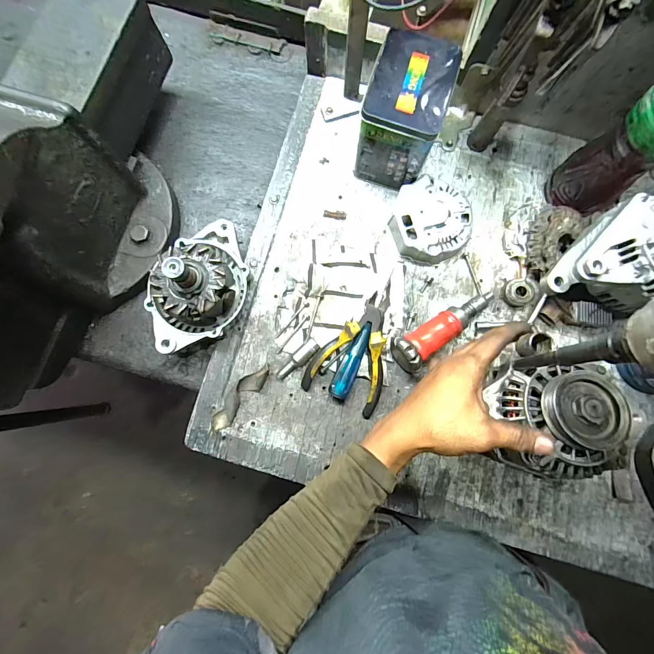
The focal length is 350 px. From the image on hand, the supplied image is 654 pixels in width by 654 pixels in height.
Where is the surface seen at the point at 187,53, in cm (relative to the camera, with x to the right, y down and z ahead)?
(-23.7, -46.4, 57.5)

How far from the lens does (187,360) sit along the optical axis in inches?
19.42

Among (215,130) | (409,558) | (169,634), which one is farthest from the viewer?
(215,130)

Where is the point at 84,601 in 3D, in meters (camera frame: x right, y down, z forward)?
(-0.829, 0.938, 1.224)

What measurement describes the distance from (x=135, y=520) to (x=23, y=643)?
1.594 ft

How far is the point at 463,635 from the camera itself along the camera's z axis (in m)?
0.25

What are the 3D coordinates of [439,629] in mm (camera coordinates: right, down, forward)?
(81, 218, 258)

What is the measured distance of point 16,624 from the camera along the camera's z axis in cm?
119.2

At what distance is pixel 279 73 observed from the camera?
1.879ft

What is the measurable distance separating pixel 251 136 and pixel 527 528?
684mm

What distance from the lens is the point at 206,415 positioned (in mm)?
460

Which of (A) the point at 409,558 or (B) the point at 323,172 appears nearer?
(A) the point at 409,558

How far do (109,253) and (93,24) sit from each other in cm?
26.2

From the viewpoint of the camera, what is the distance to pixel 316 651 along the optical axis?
275 millimetres

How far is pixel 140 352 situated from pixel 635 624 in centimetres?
196.3

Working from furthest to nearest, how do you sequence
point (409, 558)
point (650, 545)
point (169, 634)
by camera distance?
point (650, 545) → point (409, 558) → point (169, 634)

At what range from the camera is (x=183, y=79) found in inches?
22.25

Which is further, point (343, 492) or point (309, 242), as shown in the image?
point (309, 242)

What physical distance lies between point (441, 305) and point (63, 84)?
0.52m

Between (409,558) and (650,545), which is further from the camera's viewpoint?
(650,545)

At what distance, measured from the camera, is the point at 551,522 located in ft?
1.46

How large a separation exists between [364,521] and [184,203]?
19.16 inches

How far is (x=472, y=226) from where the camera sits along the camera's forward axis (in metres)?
0.49
